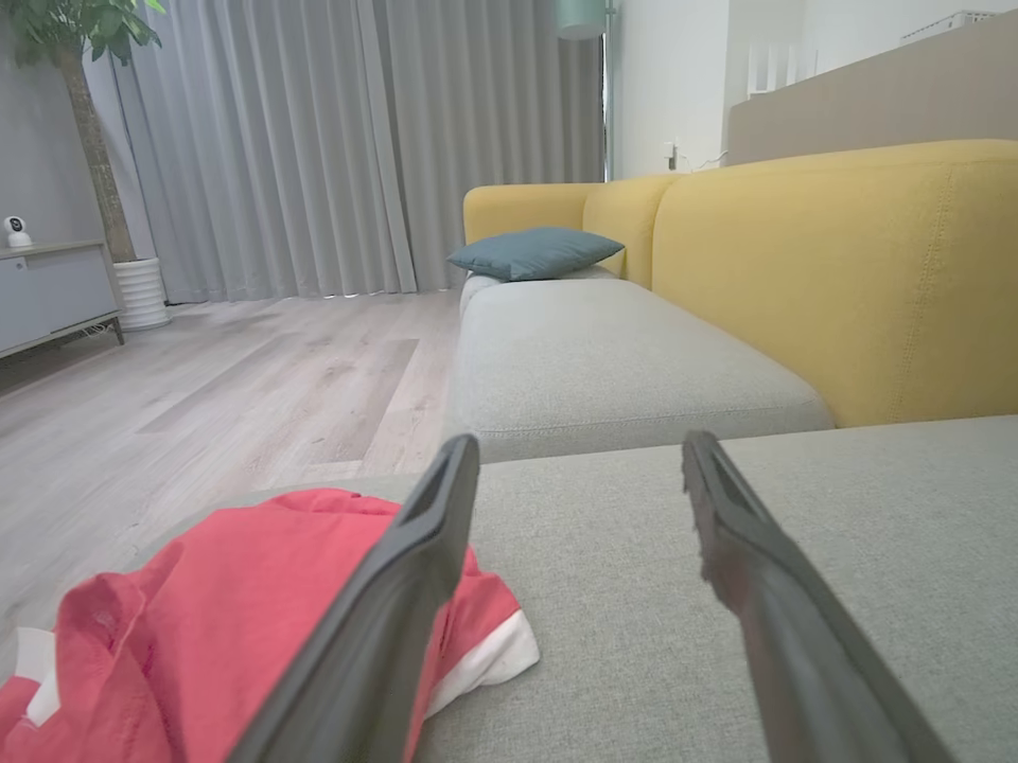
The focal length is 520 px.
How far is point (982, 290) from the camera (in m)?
0.635
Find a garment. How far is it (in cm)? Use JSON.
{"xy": [182, 632], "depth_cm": 20.5}
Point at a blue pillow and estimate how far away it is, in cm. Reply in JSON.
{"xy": [541, 252], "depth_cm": 173.7}
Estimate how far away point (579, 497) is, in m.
0.428
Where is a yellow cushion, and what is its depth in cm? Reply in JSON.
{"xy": [895, 263], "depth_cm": 66.5}
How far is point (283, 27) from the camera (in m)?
3.003
